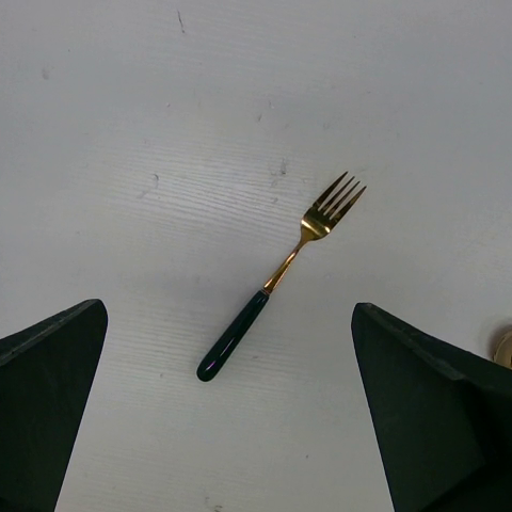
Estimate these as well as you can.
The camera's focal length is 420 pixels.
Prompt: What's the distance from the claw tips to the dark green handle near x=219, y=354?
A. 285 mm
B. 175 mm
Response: B.

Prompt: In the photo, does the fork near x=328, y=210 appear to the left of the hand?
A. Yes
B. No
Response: B.

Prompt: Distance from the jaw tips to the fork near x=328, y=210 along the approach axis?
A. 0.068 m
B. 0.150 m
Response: B.

